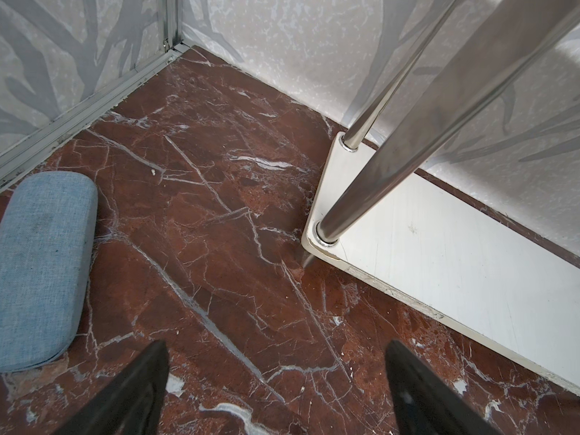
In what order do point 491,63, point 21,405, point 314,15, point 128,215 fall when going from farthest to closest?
point 314,15, point 128,215, point 21,405, point 491,63

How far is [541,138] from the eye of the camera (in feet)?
1.543

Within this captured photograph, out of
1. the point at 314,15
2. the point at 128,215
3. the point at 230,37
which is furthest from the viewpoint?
the point at 230,37

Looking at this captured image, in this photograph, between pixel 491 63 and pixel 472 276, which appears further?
pixel 472 276

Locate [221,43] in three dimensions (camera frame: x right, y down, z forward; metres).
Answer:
(-0.138, -0.327, 0.484)

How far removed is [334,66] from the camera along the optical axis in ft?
1.531

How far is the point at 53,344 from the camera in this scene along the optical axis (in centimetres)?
17.2

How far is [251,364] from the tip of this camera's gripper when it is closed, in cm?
16.9

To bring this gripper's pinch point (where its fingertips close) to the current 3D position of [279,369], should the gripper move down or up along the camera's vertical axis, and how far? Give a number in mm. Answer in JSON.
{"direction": "down", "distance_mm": 91}

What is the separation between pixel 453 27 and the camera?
0.389 metres

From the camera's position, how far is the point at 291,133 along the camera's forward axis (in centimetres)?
43.4

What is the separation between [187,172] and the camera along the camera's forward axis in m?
0.317

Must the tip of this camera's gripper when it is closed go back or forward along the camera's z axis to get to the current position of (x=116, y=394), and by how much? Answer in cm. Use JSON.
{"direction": "back", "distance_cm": 2.8}

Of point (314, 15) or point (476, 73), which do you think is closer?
point (476, 73)

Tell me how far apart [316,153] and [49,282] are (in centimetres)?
37.4

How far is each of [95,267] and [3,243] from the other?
0.214 feet

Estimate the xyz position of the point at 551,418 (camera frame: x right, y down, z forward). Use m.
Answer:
(0.343, 0.246, 0.337)

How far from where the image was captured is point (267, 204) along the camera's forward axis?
1.108 feet

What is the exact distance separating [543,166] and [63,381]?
780 millimetres

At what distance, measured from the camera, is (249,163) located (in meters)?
0.365

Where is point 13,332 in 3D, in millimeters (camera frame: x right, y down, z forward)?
(-194, 75, 163)

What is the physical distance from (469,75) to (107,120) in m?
0.381

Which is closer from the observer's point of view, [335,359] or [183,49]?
[335,359]

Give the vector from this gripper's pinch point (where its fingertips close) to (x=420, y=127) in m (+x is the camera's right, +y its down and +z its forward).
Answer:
(0.085, -0.102, 0.060)

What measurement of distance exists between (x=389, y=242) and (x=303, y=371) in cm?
16.3

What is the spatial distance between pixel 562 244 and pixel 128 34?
1.006 meters

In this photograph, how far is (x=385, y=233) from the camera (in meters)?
0.298
